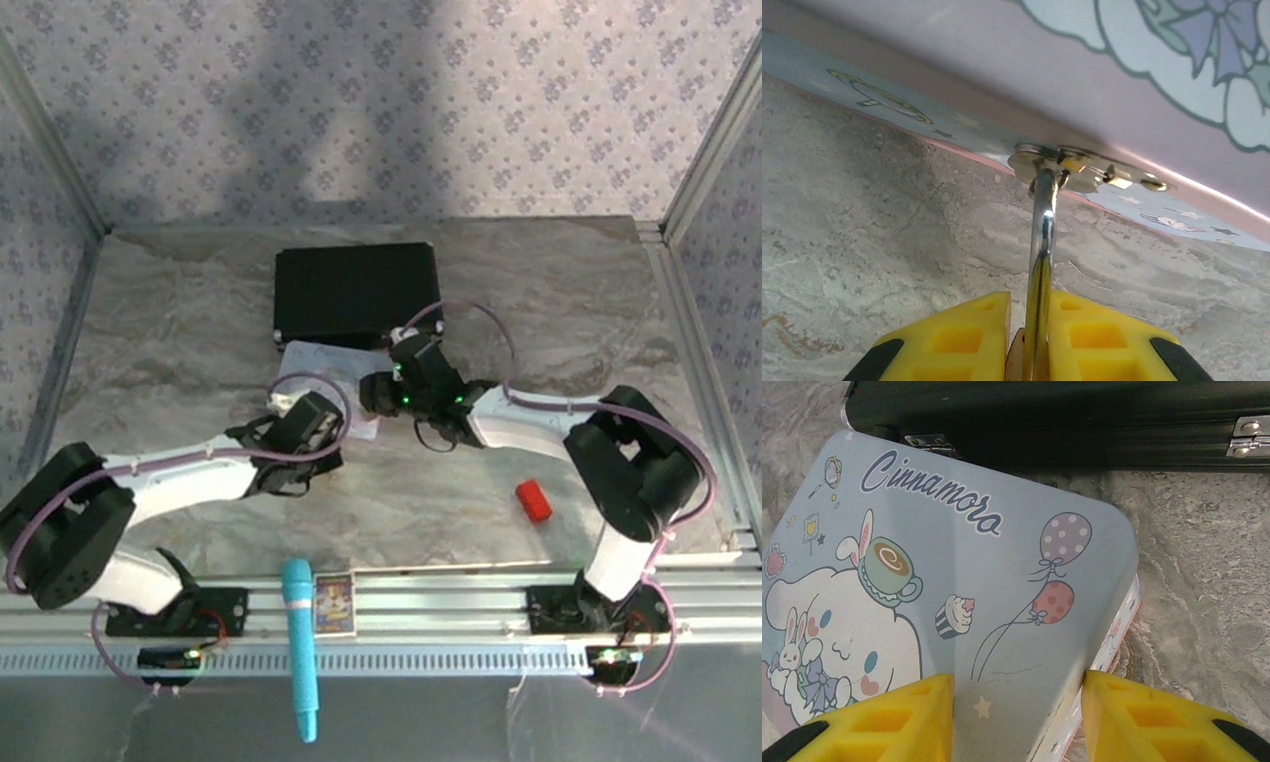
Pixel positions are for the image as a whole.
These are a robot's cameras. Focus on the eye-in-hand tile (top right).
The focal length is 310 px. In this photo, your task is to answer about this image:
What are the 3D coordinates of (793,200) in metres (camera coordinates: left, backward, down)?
(0.067, -0.091, 0.003)

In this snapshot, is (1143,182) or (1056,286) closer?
(1143,182)

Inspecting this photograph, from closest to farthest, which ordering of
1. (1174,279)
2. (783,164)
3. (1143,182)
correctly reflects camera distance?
(1143,182) < (783,164) < (1174,279)

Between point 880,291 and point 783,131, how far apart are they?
56mm

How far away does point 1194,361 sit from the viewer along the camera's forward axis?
0.055 meters

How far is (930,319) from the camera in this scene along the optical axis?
2.82 inches

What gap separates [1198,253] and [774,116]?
171 mm

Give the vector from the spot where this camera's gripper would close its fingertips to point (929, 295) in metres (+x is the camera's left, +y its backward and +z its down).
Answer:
(0.032, -0.012, 0.000)

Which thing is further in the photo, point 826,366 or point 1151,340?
point 826,366

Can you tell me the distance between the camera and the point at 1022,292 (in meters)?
0.115

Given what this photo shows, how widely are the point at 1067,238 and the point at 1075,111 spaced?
8.5cm

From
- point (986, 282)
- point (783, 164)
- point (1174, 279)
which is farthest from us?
point (1174, 279)

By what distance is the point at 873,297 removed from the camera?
0.099 meters

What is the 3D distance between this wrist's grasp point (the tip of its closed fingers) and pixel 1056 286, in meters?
0.030

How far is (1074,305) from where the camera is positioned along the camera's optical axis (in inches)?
3.05

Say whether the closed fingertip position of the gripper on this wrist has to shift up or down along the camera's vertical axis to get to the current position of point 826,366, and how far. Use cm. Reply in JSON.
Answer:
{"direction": "down", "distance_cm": 1.9}

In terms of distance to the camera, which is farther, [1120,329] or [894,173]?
[894,173]

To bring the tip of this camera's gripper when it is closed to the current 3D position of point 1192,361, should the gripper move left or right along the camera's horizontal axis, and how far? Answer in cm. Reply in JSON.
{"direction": "right", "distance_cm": 2.9}

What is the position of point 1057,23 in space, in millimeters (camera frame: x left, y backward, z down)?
(-5, -38, -21)

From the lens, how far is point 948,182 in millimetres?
106

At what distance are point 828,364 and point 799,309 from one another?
2.0cm

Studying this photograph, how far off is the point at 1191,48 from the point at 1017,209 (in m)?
0.080

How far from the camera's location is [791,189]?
91 millimetres

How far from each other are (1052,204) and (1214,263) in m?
0.125

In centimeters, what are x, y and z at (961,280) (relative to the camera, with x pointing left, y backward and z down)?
(2.0, -10.8, 3.1)

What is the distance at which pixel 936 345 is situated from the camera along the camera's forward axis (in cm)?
6.5

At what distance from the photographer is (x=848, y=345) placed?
0.097 m
